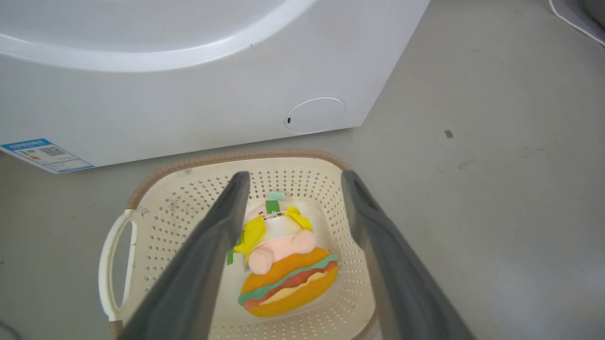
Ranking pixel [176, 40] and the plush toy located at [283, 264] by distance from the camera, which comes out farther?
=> the plush toy located at [283, 264]
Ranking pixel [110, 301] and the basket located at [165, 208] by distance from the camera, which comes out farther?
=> the basket located at [165, 208]
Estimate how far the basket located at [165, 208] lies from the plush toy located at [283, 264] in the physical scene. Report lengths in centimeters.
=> 19.0 cm
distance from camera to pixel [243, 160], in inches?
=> 12.5 in
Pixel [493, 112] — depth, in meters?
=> 0.569 m
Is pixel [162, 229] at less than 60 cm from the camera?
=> yep
